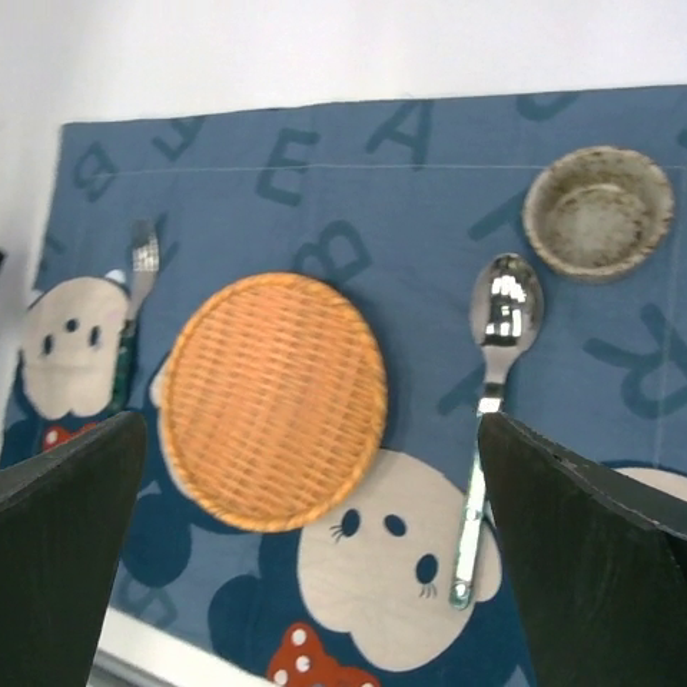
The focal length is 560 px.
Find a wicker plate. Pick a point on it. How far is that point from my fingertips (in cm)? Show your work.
Where the fingertips would meet: at (310, 424), depth ~ 14.9 cm
Wicker plate: at (272, 400), depth ~ 40.4 cm
Forward = object depth - fingertip depth = 40.4 - 14.9 = 25.5 cm
Right of the fingertips ~ -3.4 cm
Down from the fingertips ~ 1.7 cm
Straight-line distance = sqrt(forward**2 + right**2 + down**2) = sqrt(25.5**2 + (-3.4)**2 + 1.7**2) = 25.8 cm
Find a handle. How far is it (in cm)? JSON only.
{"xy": [129, 335], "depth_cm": 47.3}
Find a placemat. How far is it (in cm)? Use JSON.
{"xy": [387, 201], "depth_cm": 39.4}
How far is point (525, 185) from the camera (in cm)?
35.4
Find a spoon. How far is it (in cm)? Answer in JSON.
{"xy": [507, 299], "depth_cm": 32.8}
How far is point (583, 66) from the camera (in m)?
0.35
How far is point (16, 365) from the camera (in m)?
0.53
